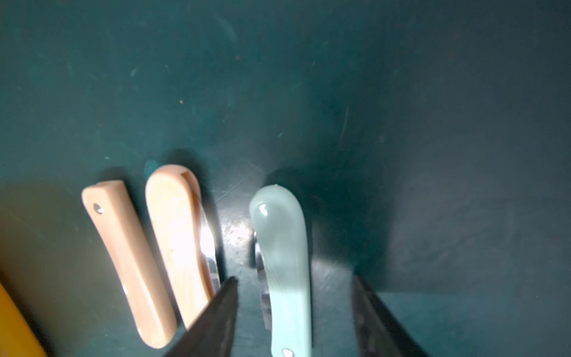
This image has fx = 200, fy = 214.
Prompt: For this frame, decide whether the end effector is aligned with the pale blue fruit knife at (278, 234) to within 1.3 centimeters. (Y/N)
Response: N

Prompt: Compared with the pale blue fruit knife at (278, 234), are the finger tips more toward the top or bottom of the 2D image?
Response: bottom

